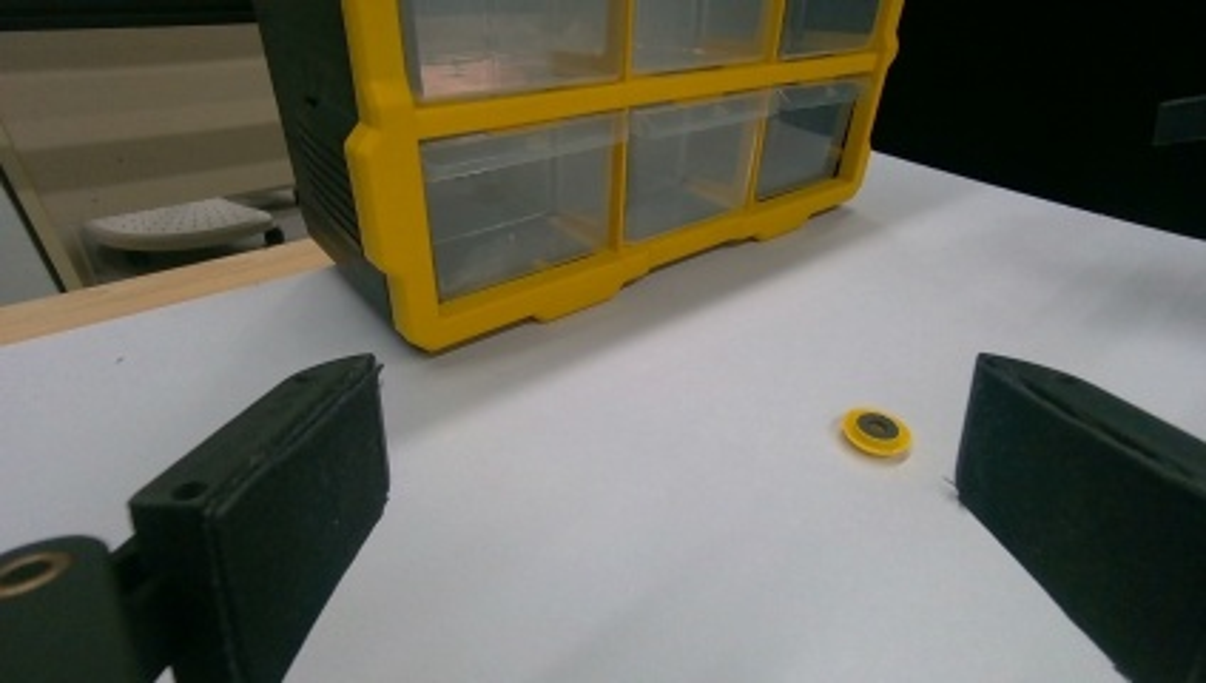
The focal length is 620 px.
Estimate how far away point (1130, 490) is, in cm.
6.5
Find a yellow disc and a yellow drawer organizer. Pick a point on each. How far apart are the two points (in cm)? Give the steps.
Yellow disc: at (877, 433), depth ≈ 26.9 cm
Yellow drawer organizer: at (541, 143), depth ≈ 29.3 cm
Difference across the image ≈ 20.0 cm
Depth difference = 29.3 - 26.9 = 2.4 cm
Total distance = √(difference across the image² + depth difference²) = √(20.0² + 2.4²) = 20.1 cm
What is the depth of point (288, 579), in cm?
7.0
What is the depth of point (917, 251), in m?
0.443
